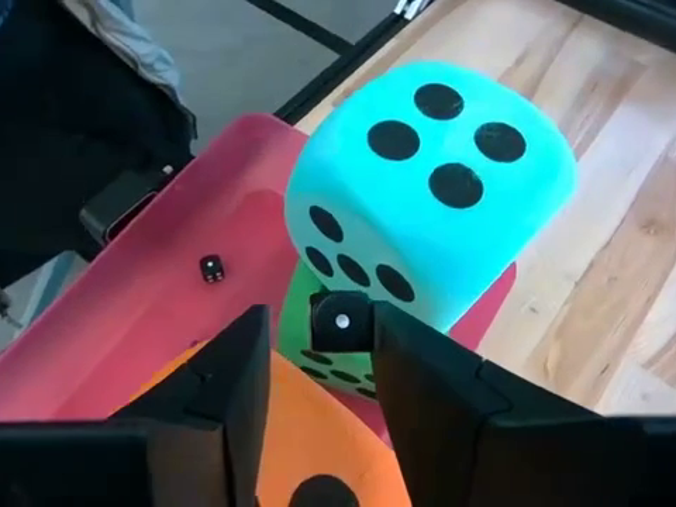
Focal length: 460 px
Relative to the teal die at pixel (x=433, y=178), is the gripper on the right? Return a boolean.
false
Is the gripper to the left or right of the green die at pixel (x=341, y=371) in the image?
left
Relative to where the green die at pixel (x=341, y=371) is, is the teal die at pixel (x=433, y=178) farther from the lens or closer to it?
closer
